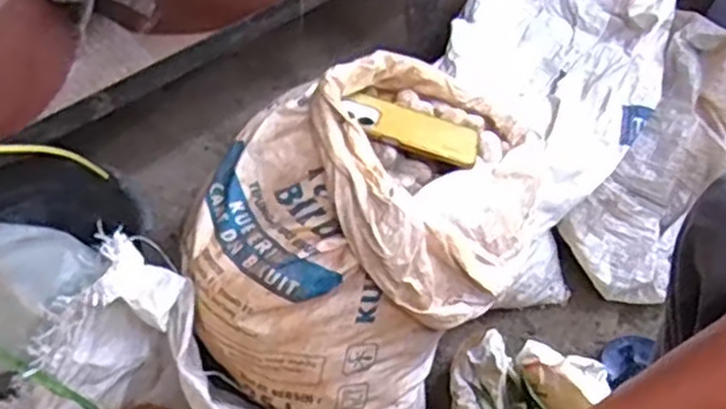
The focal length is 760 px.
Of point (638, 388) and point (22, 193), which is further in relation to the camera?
point (22, 193)

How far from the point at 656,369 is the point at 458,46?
2.236 feet

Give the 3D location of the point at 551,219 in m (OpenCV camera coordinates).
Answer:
(0.235, 0.018, 0.935)

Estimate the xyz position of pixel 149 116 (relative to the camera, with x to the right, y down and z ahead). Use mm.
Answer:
(-312, -128, 1167)

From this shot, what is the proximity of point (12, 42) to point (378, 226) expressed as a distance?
1.240ft

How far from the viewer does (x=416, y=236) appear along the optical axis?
743 millimetres

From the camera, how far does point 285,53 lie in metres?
1.205

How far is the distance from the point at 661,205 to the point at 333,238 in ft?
1.541

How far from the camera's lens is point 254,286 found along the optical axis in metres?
0.760

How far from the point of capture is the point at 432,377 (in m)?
0.915

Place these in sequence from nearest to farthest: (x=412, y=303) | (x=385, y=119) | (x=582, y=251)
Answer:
(x=412, y=303)
(x=385, y=119)
(x=582, y=251)

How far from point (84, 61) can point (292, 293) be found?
333 millimetres

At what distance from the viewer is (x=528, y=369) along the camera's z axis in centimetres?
85.4

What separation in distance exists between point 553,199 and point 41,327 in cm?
58.2

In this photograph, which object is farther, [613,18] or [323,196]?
[613,18]

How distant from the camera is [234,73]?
120.4cm

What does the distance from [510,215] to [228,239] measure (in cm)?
31.2

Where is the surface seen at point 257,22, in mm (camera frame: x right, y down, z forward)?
(-111, -194, 843)

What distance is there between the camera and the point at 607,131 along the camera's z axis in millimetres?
963

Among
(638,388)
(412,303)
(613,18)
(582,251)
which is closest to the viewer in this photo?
(638,388)

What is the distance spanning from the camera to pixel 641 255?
948mm

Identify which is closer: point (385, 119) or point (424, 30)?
point (385, 119)

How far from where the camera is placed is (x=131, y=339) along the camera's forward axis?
805mm
